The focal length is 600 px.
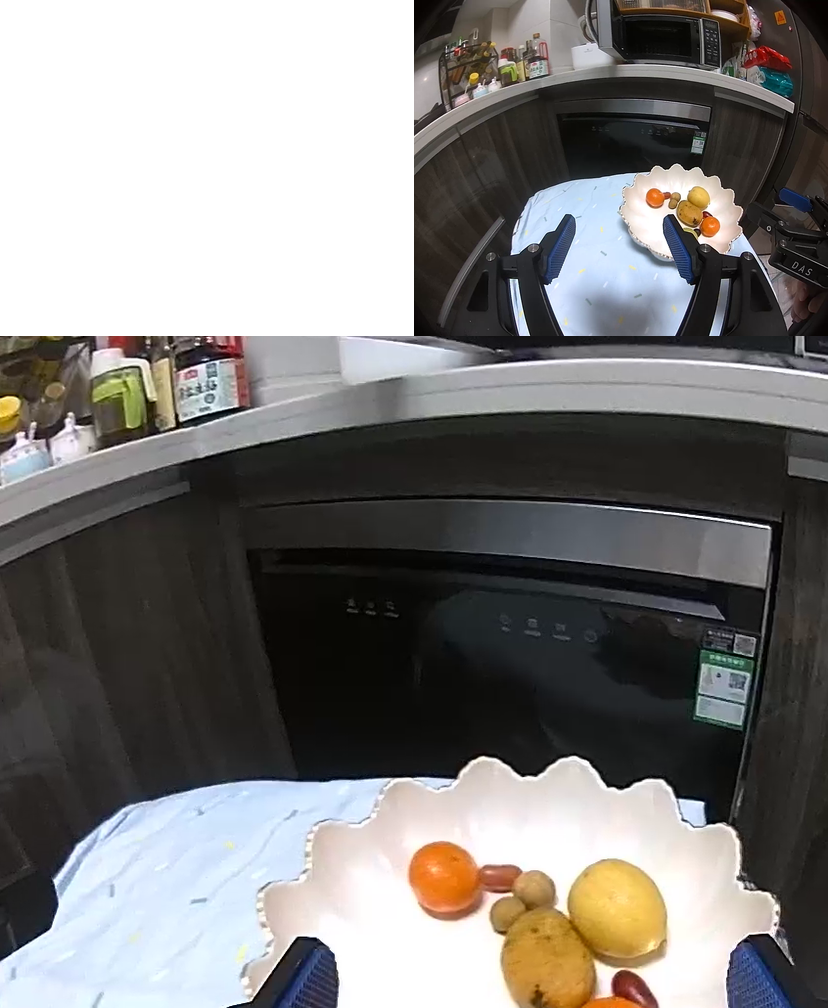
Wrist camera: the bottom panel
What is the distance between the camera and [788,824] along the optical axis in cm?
44.3

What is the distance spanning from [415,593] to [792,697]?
1.182ft

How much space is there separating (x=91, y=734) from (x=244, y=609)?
25.3cm

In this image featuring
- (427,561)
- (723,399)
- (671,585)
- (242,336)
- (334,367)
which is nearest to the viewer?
(723,399)

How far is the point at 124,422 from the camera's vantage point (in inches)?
30.18

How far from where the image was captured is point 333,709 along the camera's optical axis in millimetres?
752

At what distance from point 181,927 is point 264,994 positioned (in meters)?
0.361

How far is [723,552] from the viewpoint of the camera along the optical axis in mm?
399

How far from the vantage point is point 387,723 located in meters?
0.700

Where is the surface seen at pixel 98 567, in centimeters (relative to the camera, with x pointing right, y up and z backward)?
(-35.9, 13.0, -61.0)

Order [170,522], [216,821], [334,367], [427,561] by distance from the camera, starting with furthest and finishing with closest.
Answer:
1. [334,367]
2. [170,522]
3. [427,561]
4. [216,821]

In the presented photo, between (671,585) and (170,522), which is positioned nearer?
(671,585)

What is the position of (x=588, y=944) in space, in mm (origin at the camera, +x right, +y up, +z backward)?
(94, -151, -299)

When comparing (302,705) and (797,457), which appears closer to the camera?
(797,457)

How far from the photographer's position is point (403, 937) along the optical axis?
353 mm

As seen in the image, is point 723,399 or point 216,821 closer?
point 723,399

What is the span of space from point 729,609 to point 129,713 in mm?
644

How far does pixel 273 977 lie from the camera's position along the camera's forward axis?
0.096 m

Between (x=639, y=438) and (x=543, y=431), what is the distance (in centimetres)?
7.8

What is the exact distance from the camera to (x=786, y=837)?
0.449 m

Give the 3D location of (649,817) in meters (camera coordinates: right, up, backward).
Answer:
(0.149, -0.091, -0.354)

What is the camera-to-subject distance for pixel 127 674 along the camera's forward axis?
26.14 inches

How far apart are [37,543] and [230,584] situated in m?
0.276
